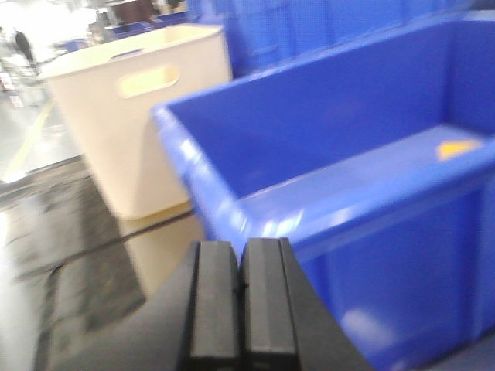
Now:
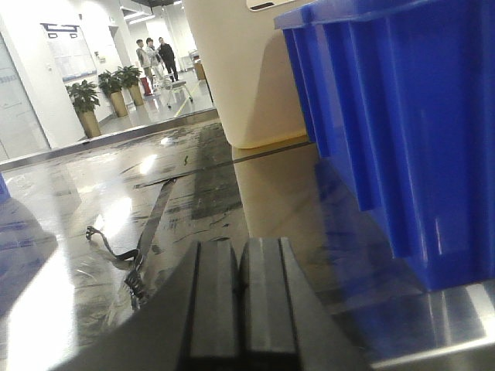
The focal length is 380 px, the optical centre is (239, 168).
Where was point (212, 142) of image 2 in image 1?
[97, 205]
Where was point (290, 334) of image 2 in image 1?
on the gripper
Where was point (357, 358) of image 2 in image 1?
on the gripper
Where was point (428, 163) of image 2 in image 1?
hidden
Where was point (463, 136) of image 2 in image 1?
hidden
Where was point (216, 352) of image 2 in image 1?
on the gripper
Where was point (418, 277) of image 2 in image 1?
out of view
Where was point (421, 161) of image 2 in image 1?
hidden
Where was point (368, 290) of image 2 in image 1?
out of view
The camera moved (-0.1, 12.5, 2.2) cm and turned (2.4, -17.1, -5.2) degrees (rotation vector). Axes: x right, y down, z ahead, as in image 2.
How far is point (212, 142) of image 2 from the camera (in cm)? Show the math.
In image 1: (97, 205)
Lens distortion: small
Without the rotation = (97, 205) rotated by (-2.4, 17.1, 5.2) degrees = (213, 211)
Disparity in y = 211 - 142 = 69 px
Pixels from centre = 211 - 168 = 43 px
Depth = (focal length × move down - pixels from centre × move ahead) / disparity = (380 × 12.5 - 43 × 2.2) / 69 = (4750 - 94.6) / 69 = 4655.4 / 69 = 67.5 cm
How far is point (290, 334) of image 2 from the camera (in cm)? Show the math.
In image 1: it moves with the camera, so can't triangulate
Depth ≈ 7.2 cm
